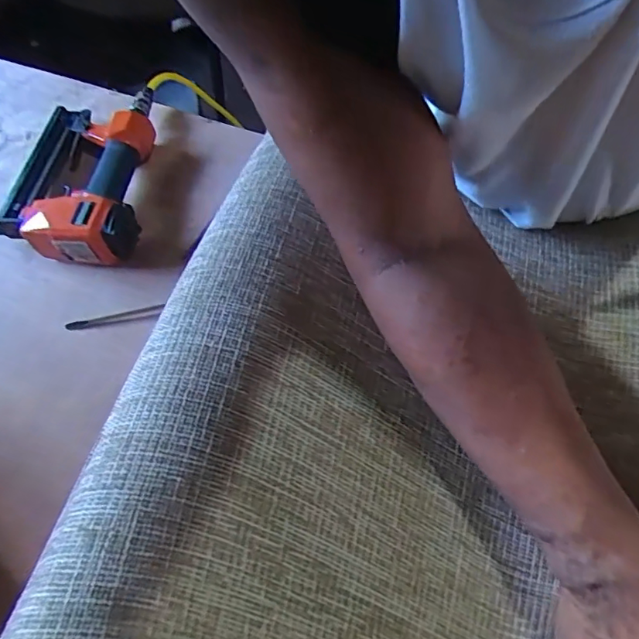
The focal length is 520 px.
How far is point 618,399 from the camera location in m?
0.365

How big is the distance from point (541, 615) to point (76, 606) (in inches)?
10.91

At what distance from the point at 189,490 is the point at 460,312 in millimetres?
181

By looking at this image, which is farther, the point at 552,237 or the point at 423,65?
the point at 552,237

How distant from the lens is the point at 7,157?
652 mm

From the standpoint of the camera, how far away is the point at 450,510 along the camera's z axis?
0.341 meters

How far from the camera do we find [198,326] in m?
0.319

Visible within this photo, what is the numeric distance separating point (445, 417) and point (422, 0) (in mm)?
224

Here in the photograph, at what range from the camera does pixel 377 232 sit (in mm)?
298

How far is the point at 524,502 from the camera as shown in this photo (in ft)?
0.992

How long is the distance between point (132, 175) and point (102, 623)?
486mm

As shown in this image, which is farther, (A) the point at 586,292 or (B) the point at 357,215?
(A) the point at 586,292

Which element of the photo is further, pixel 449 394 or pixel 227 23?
pixel 449 394

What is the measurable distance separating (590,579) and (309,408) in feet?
0.609

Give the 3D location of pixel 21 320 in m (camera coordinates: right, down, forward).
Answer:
(-0.322, 0.001, 0.568)

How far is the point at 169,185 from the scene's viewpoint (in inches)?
24.86

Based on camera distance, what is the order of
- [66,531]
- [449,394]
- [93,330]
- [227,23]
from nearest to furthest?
[227,23] < [66,531] < [449,394] < [93,330]

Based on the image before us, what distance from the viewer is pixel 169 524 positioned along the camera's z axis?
0.885 feet

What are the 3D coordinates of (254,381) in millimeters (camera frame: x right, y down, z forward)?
(-39, 37, 312)

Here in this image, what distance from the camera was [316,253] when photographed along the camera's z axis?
0.366 metres

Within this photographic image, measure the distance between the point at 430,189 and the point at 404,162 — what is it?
0.079 ft

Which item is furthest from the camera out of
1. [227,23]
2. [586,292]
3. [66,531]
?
[586,292]

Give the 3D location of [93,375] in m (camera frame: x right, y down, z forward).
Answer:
(-0.232, 0.058, 0.540)
